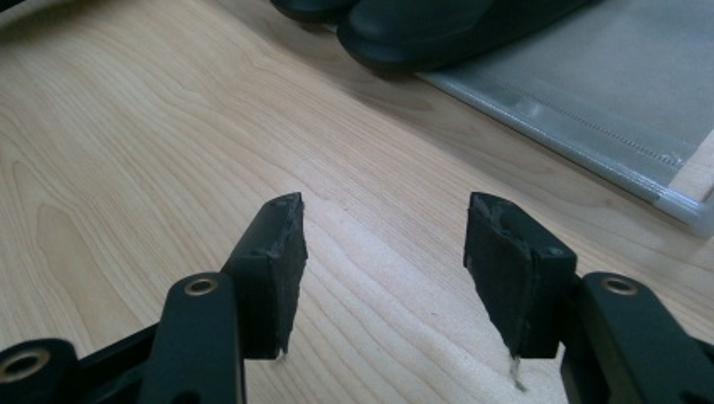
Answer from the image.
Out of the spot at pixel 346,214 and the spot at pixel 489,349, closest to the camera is the spot at pixel 489,349.
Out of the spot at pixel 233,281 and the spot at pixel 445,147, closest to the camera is the spot at pixel 233,281.
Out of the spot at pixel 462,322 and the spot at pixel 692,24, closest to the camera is the spot at pixel 462,322.
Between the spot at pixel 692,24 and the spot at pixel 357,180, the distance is 10 inches.
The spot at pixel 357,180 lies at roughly 9 inches from the camera.
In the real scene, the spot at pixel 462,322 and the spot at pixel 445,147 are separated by 4 inches, point to point.
